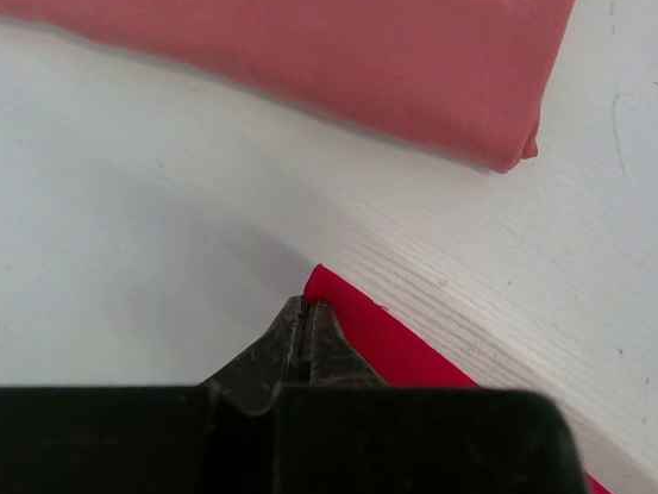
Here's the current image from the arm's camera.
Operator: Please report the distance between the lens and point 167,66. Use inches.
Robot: Looks like 8.8 in.
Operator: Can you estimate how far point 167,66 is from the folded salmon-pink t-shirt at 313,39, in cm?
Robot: Estimated: 7.9 cm.
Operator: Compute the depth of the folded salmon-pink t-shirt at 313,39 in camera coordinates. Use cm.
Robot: The folded salmon-pink t-shirt at 313,39 sits about 19.1 cm away.
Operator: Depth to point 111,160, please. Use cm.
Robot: Somewhere near 22.2 cm.
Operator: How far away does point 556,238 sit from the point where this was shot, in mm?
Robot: 223 mm.
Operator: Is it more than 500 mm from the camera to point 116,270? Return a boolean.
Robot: False
